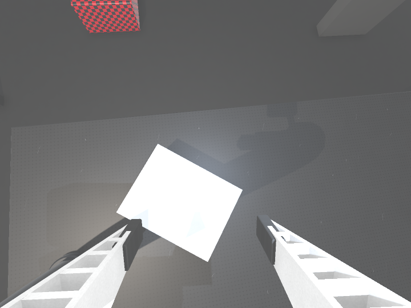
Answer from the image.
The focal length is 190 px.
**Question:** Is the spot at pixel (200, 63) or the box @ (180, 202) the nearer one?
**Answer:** The box @ (180, 202)

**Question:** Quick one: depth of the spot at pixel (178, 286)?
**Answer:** 45.0 centimeters

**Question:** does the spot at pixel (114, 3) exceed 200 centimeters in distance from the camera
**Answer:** No

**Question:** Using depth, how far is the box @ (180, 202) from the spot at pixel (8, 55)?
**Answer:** 180.9 centimeters

